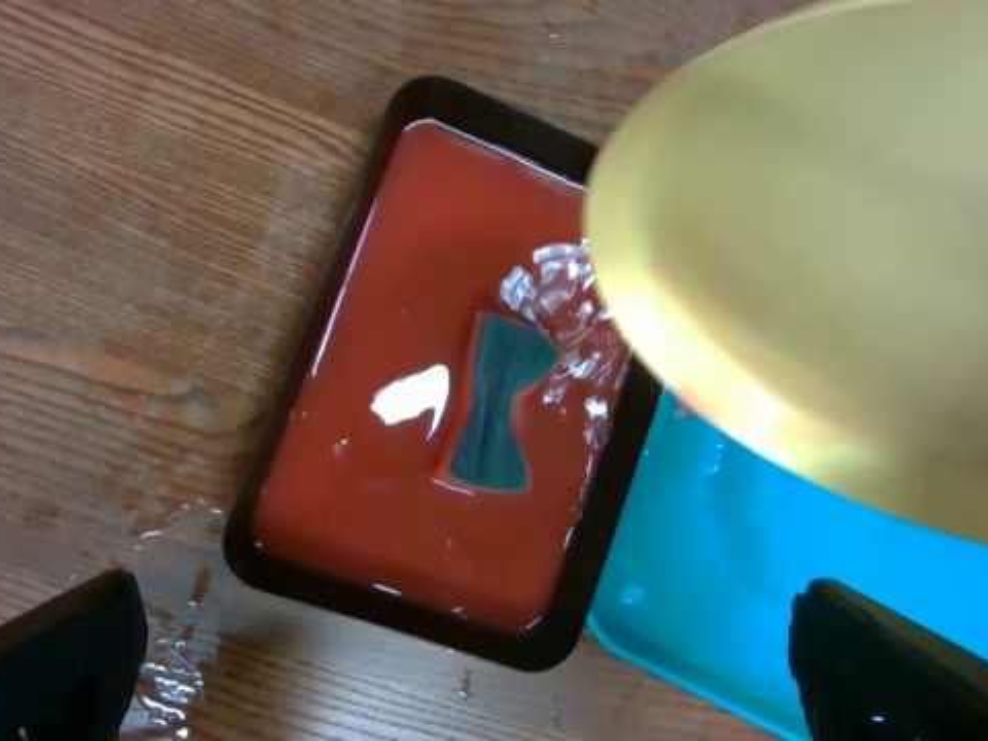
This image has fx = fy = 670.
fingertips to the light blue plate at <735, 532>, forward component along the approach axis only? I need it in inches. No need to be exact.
approx. 10 inches
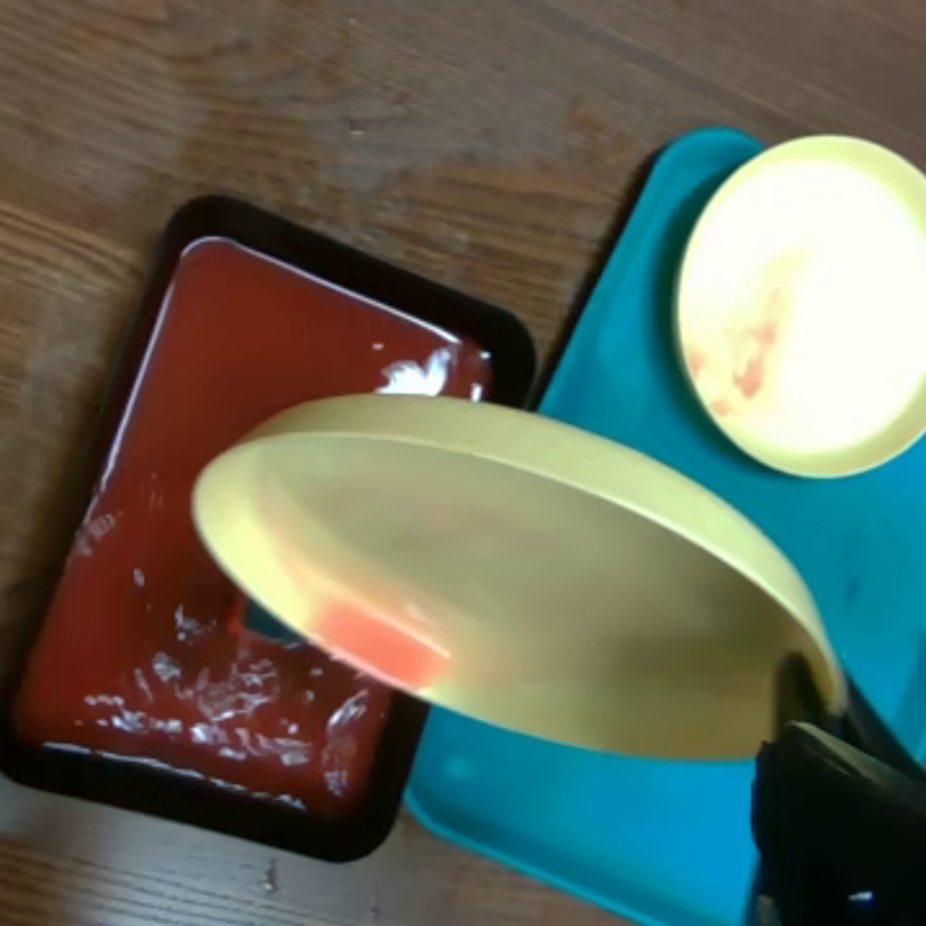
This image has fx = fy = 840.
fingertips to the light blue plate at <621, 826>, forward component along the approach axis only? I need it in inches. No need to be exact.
approx. 10 inches
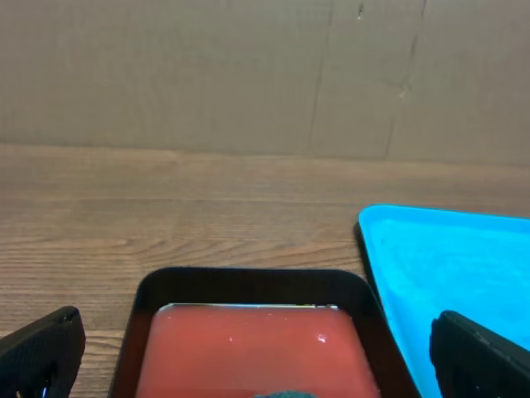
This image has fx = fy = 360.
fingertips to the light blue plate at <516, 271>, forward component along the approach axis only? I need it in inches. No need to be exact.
approx. 10 inches
